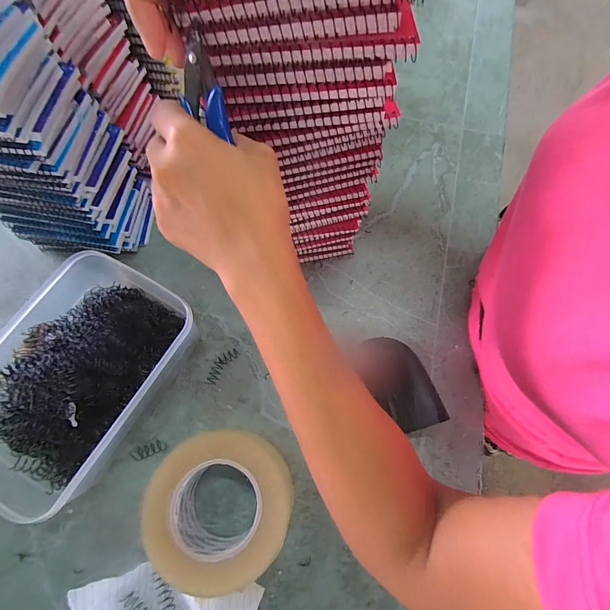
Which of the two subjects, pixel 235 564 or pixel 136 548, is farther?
pixel 136 548

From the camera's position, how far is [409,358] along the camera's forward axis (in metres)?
0.35

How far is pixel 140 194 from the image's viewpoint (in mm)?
437

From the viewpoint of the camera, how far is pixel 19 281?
0.45m

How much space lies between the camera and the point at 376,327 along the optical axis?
0.39m

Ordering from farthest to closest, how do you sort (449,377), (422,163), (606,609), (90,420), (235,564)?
(422,163) > (449,377) > (90,420) > (235,564) > (606,609)

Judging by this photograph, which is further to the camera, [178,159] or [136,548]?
[136,548]

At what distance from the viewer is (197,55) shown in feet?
0.62

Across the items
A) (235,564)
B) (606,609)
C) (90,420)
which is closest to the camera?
(606,609)

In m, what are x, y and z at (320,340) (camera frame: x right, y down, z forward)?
(0.010, 0.021, 0.185)

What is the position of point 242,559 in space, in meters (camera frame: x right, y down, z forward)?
(-0.053, 0.224, 0.285)

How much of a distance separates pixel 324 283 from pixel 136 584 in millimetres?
370

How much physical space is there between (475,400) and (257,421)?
0.827 feet

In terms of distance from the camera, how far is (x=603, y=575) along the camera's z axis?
109 mm

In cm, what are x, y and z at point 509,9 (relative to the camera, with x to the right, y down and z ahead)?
(36.7, -52.7, 56.3)

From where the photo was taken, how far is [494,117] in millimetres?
502

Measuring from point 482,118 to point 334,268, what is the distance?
1.168 ft

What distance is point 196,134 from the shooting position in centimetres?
17.4

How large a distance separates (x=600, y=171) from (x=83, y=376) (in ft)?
1.51

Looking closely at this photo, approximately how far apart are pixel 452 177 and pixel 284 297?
405 mm

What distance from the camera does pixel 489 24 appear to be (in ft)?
1.84

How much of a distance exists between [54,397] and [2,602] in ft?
0.68

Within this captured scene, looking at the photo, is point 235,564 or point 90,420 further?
point 90,420
